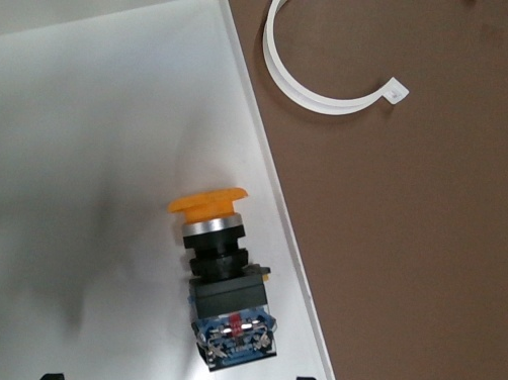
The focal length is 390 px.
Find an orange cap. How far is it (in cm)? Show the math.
Position in the image: (203, 206)
Endpoints: (206, 192), (211, 218)
Size in the image = sqrt((211 - 206)^2 + (218 - 192)^2) = 26 px
Actual size ≈ 1.3 cm
Distance from the camera = focal length * actual size / size in the image = 390 * 1.3 / 26 = 19.5 cm
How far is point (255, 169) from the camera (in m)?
0.22
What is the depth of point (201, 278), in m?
0.20
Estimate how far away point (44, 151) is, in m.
0.22
